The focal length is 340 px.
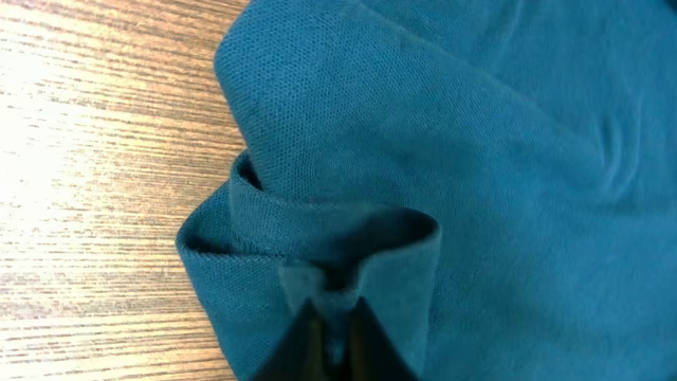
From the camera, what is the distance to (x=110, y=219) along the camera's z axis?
0.113 m

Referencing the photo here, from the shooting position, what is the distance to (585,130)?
17.8 cm

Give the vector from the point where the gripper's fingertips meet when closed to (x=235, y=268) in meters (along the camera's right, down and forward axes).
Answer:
(-0.033, -0.009, 0.017)

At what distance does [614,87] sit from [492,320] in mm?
143

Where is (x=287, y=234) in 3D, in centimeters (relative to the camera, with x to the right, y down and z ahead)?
(-1.8, 1.5, 12.0)

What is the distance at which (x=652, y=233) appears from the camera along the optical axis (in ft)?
0.662

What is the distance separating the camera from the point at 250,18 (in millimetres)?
111

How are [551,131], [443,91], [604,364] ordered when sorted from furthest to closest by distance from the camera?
[604,364]
[551,131]
[443,91]

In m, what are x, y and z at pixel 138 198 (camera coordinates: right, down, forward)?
(-0.068, 0.002, 0.115)

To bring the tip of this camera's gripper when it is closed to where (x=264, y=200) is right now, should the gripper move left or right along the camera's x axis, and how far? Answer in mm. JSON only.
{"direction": "left", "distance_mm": 24}

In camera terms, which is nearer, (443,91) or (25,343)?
(25,343)

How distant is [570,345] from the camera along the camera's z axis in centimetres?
18.3

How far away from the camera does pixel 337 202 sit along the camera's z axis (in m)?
0.130

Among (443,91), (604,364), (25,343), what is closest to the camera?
(25,343)

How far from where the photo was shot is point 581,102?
0.177 metres

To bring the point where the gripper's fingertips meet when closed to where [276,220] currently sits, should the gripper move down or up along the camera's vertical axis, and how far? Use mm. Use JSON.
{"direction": "up", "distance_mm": 24}

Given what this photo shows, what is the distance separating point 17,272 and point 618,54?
0.929 ft

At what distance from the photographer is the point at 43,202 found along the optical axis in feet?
0.349

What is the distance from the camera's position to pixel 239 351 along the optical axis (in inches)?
4.71

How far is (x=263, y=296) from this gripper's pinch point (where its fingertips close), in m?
0.032

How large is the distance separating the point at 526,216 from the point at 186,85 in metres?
0.161

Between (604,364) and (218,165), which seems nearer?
(218,165)

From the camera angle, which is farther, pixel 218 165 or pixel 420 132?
pixel 420 132

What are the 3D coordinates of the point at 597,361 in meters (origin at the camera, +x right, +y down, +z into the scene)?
(0.145, 0.095, 0.191)

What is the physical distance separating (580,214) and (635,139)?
0.058 m

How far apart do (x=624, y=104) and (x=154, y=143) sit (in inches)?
9.24

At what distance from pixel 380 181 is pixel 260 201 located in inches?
1.99
